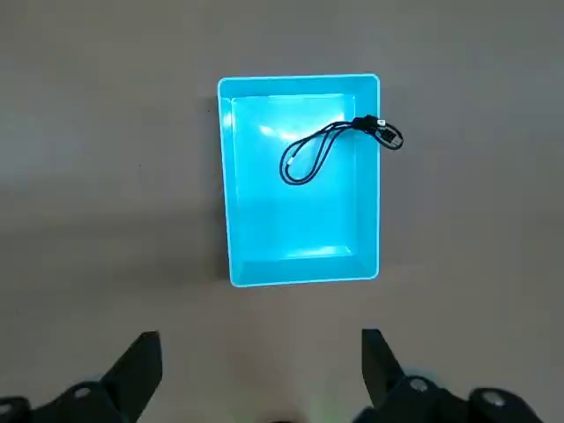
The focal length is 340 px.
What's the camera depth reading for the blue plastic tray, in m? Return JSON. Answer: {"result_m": 0.634}
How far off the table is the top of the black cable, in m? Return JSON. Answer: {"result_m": 0.118}
